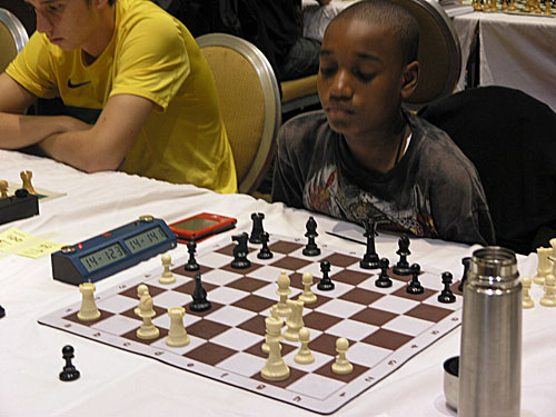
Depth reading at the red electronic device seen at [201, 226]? 2.48 m.
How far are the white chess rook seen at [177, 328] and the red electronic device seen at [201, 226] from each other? 0.56 m.
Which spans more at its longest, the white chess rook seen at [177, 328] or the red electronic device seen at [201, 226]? The red electronic device.
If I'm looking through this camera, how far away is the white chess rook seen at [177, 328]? 1.94 m.
